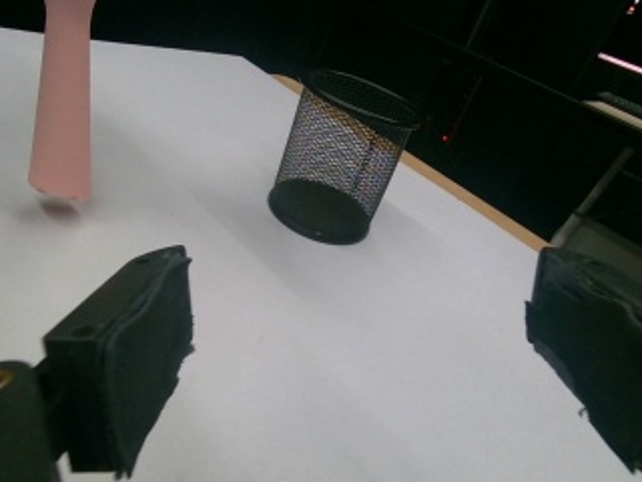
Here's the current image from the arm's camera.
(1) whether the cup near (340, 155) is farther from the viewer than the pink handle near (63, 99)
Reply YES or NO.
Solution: YES
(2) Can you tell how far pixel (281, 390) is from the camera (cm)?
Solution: 20.2 centimeters
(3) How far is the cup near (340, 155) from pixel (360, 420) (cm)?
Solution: 15.9 centimeters
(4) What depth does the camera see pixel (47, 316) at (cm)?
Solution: 19.3 centimeters
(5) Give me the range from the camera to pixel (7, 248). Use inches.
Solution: 8.5 inches
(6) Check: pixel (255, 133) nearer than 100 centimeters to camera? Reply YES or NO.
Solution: YES
